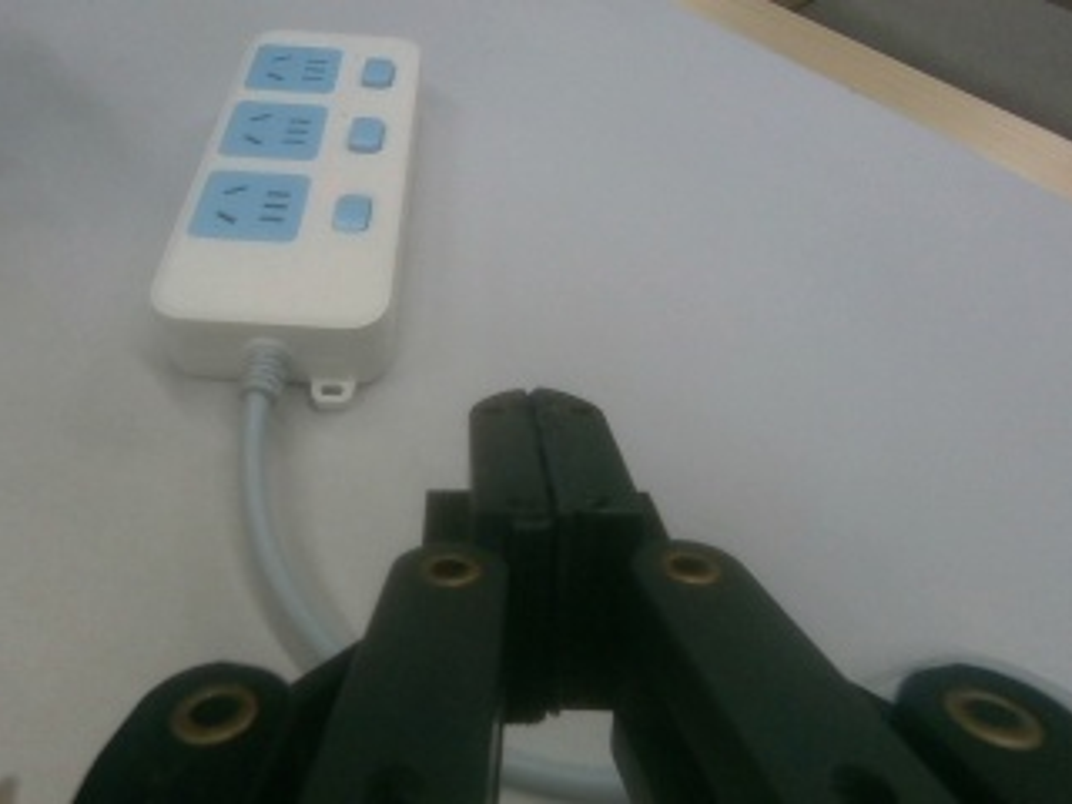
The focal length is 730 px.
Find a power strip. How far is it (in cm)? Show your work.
Position in the image: (279, 266)
Edges: (187, 205), (400, 225)
Size in the image = √((400 - 187)² + (225 - 205)²) = 214 px
Real size ≈ 6.9 cm
Distance from the camera = focal length · real size / size in the image = 730 · 6.9 / 214 = 23.5 cm
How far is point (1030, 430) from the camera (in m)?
0.239
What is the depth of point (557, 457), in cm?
9.4
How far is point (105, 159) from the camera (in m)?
0.288
